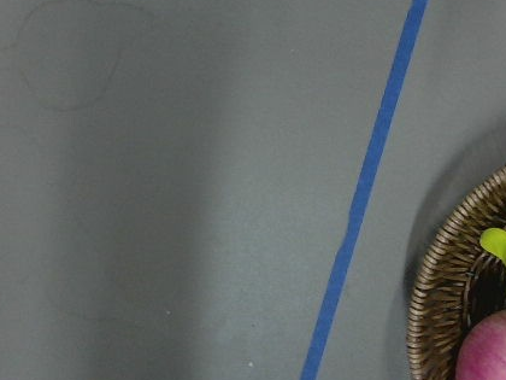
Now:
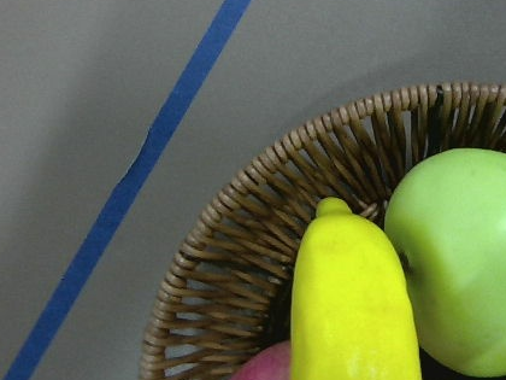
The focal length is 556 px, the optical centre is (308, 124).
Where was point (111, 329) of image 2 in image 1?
[358, 346]
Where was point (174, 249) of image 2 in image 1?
[385, 282]
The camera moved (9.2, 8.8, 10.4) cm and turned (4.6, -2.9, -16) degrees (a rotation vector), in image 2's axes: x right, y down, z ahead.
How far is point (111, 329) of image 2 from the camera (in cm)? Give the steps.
Match in image 1: (358, 346)
Lens distortion: small
With the camera's turn undone = (358, 346) rotated by (-4.6, 2.9, 16) degrees = (316, 409)
Disparity in x = 316 - 111 = 205 px
Pixels from centre = 316 - 308 = 8 px
Depth = (focal length * move right - pixels from centre * move ahead) / disparity = (556 * 9.2 - 8 * 10.4) / 205 = (5115.2 - 83.2) / 205 = 5032 / 205 = 24.5 cm
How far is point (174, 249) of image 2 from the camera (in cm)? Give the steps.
Match in image 1: (385, 282)
Lens distortion: small
With the camera's turn undone = (385, 282) rotated by (-4.6, 2.9, 16) degrees = (361, 352)
Disparity in x = 361 - 174 = 187 px
Pixels from centre = 361 - 308 = 53 px
Depth = (focal length * move right - pixels from centre * move ahead) / disparity = (556 * 9.2 - 53 * 10.4) / 187 = (5115.2 - 551.2) / 187 = 4564 / 187 = 24.4 cm
